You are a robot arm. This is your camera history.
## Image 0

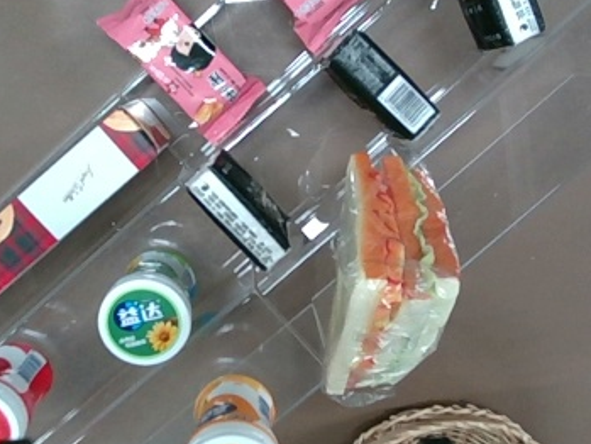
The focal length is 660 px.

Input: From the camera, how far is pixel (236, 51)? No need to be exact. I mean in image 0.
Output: 52 cm.
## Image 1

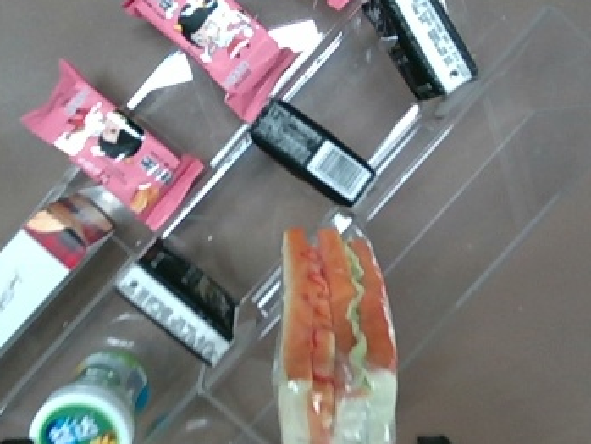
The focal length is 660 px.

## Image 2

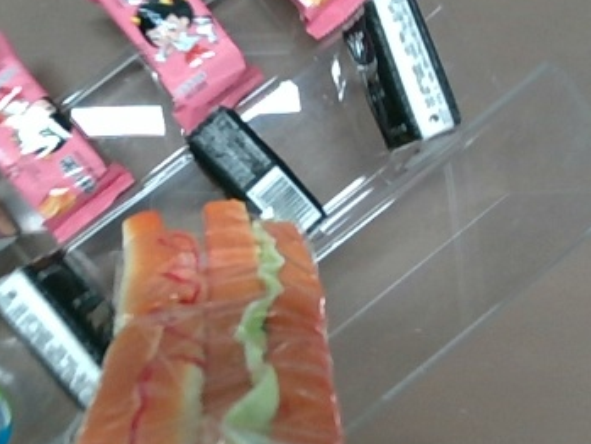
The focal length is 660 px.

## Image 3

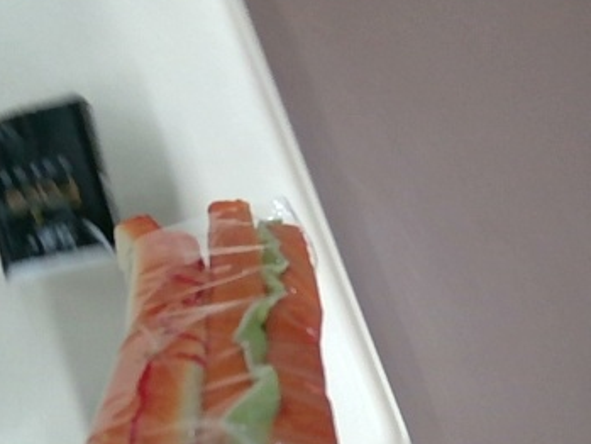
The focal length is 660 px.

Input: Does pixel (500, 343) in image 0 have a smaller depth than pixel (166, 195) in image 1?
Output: No.
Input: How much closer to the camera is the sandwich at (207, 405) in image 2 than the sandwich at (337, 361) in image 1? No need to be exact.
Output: 17 cm.
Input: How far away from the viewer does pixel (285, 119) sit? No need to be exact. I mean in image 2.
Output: 45 cm.
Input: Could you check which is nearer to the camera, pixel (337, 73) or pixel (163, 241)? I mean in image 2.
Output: Pixel (163, 241).
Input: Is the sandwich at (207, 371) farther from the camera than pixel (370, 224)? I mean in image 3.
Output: No.
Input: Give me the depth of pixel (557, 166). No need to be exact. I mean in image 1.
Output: 51 cm.
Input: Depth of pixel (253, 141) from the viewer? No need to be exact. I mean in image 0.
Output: 54 cm.
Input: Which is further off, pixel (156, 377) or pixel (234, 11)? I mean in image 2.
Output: Pixel (234, 11).
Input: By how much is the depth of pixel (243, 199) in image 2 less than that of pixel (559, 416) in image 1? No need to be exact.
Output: 23 cm.
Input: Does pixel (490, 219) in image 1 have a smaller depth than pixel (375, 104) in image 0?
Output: No.
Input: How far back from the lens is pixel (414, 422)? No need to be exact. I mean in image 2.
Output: 46 cm.
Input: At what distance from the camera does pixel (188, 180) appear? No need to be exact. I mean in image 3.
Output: 32 cm.
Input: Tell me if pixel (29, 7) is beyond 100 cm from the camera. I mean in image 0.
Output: No.
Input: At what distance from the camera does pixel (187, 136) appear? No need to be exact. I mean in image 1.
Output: 50 cm.
